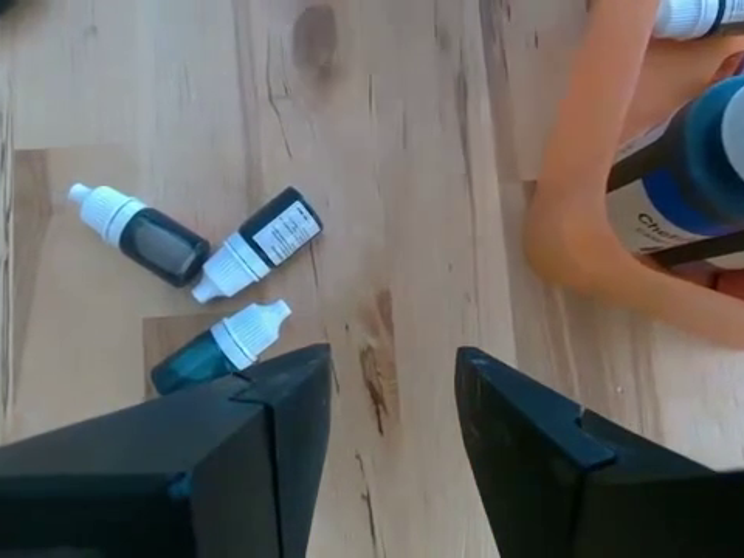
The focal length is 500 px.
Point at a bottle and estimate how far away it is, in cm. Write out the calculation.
Pixel: (134, 227)
Endpoints: (72, 189), (199, 269)
Span in pixels = sqrt((199 - 72)^2 + (269 - 189)^2) = 150 px
Actual span: about 5.1 cm
Distance = focal length * actual span / span in pixels = 500 * 5.1 / 150 = 17.0 cm
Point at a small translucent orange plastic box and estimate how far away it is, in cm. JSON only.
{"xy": [633, 84], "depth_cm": 12.8}
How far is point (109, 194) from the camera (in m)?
0.164
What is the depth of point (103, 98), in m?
0.179
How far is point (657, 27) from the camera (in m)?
0.186
